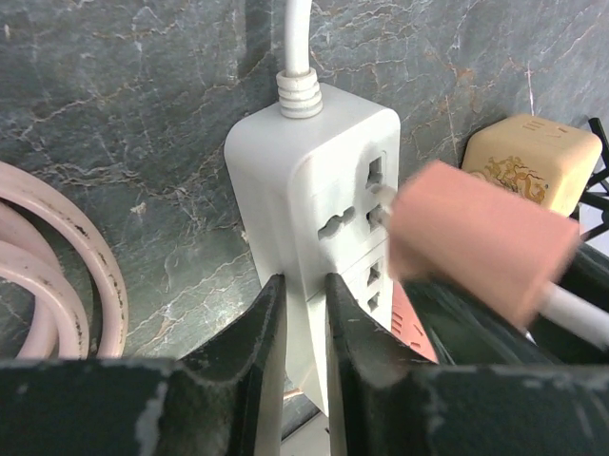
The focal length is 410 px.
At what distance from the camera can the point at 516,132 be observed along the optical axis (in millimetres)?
231

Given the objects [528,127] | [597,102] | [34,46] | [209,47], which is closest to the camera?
[34,46]

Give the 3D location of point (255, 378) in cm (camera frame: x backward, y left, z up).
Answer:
(-6.2, 0.7, -2.3)

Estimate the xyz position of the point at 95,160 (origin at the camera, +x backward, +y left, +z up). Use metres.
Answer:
(-0.104, 0.053, 0.017)

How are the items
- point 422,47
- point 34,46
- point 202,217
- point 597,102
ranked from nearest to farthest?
point 34,46 < point 202,217 < point 422,47 < point 597,102

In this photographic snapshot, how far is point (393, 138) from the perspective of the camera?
13.1 centimetres

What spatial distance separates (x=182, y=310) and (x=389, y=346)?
0.090 meters

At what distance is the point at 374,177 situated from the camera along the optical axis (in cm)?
13.6

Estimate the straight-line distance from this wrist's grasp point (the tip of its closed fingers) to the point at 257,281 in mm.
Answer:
28

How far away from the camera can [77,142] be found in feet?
0.325

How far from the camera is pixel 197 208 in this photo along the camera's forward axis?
132 mm

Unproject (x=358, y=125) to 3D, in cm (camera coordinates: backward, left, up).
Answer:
(-11.8, -1.5, 2.9)

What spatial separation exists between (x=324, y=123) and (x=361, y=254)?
5.2 centimetres

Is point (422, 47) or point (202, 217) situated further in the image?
point (422, 47)

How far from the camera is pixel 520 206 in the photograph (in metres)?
0.103

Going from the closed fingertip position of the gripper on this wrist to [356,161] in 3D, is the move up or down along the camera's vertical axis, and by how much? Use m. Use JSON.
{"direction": "up", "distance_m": 0.039}

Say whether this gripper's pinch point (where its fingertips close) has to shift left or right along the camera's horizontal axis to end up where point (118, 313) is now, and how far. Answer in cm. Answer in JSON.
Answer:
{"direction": "left", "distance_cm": 5.5}

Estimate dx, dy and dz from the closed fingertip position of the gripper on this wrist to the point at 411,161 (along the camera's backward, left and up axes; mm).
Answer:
(-58, -54, 53)

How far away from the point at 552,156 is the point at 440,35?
90 mm

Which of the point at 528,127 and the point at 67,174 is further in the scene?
the point at 528,127

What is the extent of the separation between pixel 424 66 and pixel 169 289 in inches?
5.49

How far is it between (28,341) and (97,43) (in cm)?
7.9

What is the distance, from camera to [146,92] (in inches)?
4.11

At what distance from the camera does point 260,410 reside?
0.061 metres

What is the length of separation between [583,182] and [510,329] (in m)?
0.186

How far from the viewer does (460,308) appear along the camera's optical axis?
0.104m

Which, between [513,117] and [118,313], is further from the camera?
[513,117]
